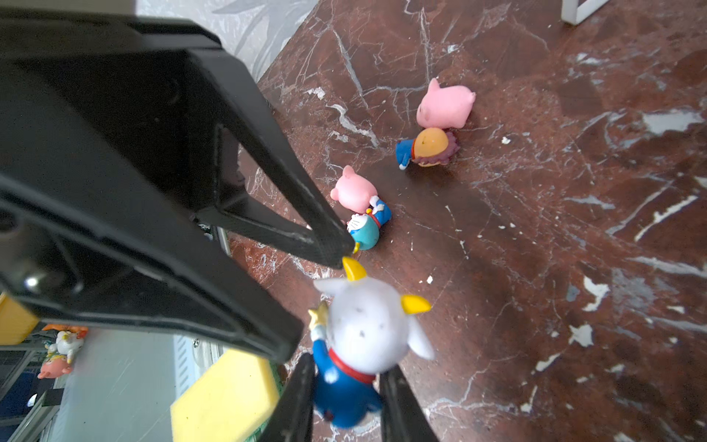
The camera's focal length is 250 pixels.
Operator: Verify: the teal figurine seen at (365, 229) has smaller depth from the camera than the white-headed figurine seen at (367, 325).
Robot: No
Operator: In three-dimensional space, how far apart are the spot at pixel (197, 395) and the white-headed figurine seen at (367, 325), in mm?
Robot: I get 260 mm.
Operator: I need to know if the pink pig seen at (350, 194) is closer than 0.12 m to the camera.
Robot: No
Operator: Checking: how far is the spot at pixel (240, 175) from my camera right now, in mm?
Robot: Close to 112 mm.
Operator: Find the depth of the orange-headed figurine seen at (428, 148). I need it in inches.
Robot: Approximately 7.7 in.
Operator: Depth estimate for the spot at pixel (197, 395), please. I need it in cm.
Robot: 24.0 cm.
